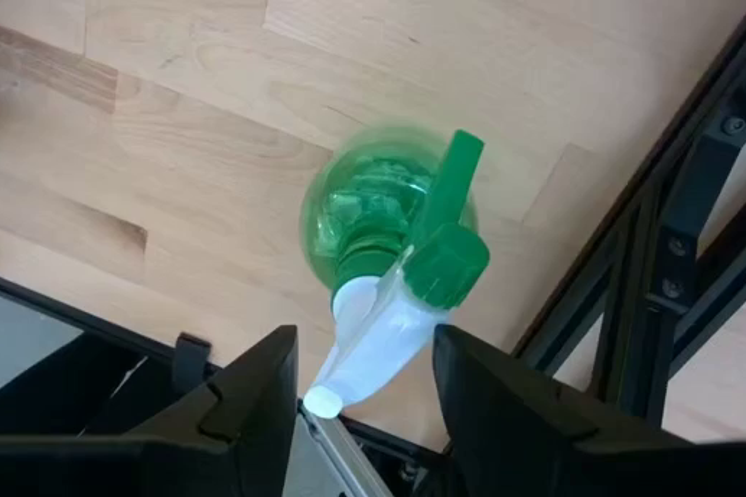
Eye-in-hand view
Would a 6 centimeters advance of the TCP along its approach vector fall short of the dark frame rail near (663, 247)? Yep.
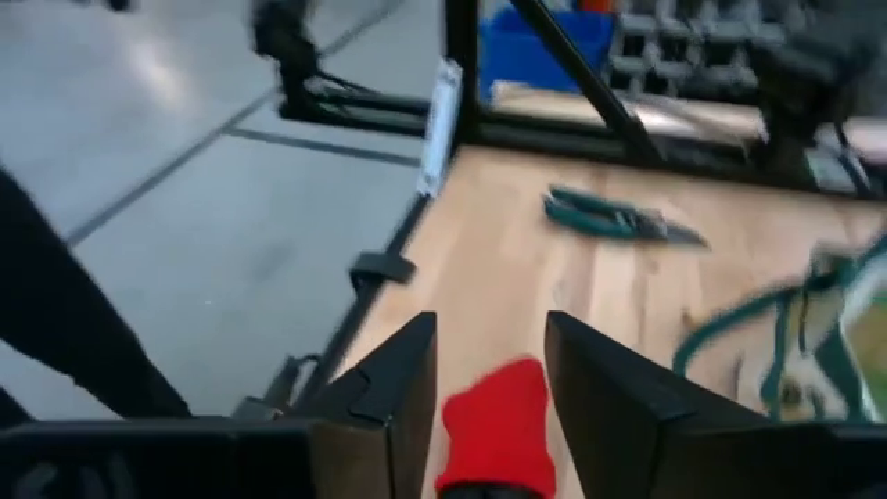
Would a 6.2 centimeters advance of the TCP along its approach vector fall short of the red cuff? Yep.
